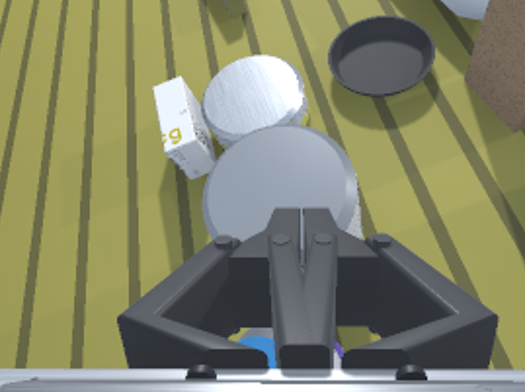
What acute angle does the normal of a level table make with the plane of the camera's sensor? about 62°
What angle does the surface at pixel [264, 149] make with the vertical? about 90°
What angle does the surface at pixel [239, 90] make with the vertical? about 90°
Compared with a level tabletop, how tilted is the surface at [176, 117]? about 0°
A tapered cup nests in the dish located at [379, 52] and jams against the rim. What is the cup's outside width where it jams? about 8.2 centimetres
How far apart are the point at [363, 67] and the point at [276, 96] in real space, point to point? about 8.9 centimetres
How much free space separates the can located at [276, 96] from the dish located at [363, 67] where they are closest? about 2.6 centimetres
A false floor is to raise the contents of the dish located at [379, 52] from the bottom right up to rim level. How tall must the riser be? about 1.2 centimetres
